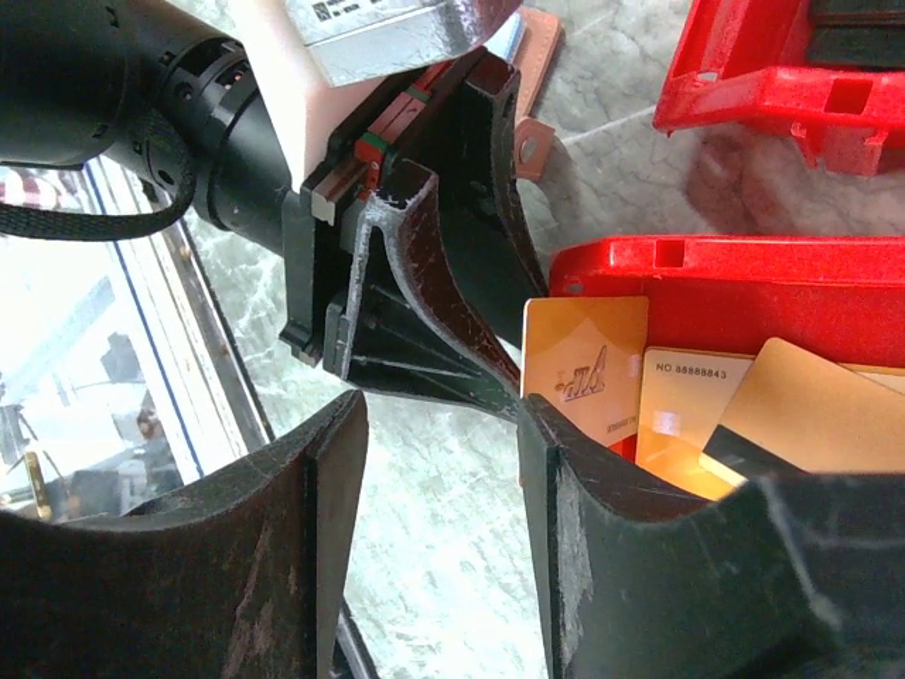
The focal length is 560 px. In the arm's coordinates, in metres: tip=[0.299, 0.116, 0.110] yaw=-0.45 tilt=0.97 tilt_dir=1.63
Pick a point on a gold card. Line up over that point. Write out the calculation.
Gold card: at (583, 347)
Where the gripper would land: (597, 361)
Offset right in the picture: about 0.014 m (as if seen from straight overhead; perspective puts the point's pixel left of the landing spot)
Offset up in the picture: about 0.010 m
Picture right, in the arm's axes = (cos(yaw), sin(yaw)) = (cos(-0.45), sin(-0.45)) = (0.900, -0.435)
Picture up, in the arm's axes = (-sin(yaw), cos(yaw)) = (0.435, 0.900)
Move = offset right * picture right + offset up * picture up = 0.014 * (0.900, -0.435) + 0.010 * (0.435, 0.900) = (0.017, 0.003) m
Goal = tip + move = (0.299, 0.116) + (0.017, 0.003) = (0.316, 0.119) m
Length of the move = sqrt(0.017^2 + 0.003^2) = 0.017 m
Lined up already (within 0.02 m)? 0.017 < 0.02, so yes
